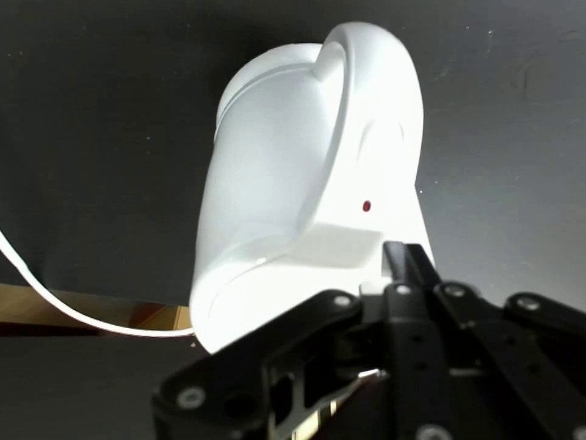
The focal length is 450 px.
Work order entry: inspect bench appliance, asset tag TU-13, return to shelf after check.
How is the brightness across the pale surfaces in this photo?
Very bright, partly overexposed
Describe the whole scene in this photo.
A glossy white plastic appliance with a looped handle and a small red spot lies on a dark surface. A white cord curves in from the left, near a strip of wood-coloured material. Black mechanical gripper parts with screws fill the lower right of the view.
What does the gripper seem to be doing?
Reaching for or handling a white appliance
is the kettle @ <272, 159> closer than 400 millimetres to the camera
(yes/no)
yes
Roughly how far is the kettle @ <272, 159> from the surface at <115, 296> in the actual scene? Tell me briefly.
Close to 343 millimetres.
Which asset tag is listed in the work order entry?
The asset tag listed is TU-13.
